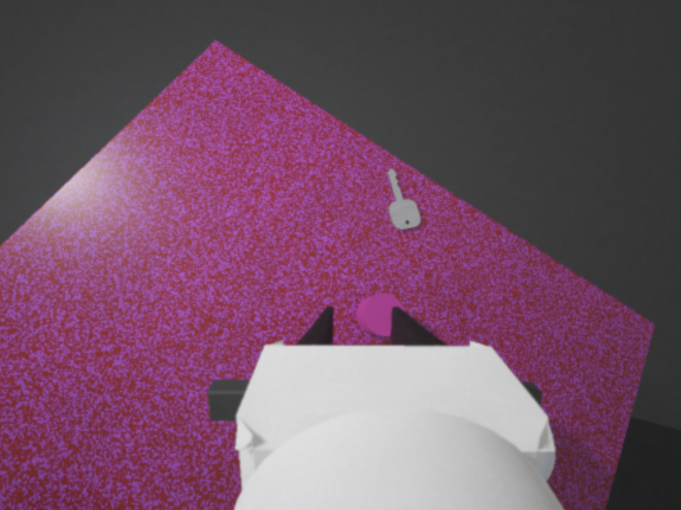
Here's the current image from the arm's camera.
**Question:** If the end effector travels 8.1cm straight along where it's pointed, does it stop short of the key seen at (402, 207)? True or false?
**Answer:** true

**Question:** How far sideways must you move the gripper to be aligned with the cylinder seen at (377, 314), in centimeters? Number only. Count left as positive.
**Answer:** -1.8

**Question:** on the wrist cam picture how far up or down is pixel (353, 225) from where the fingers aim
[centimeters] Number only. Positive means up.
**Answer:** 1.2

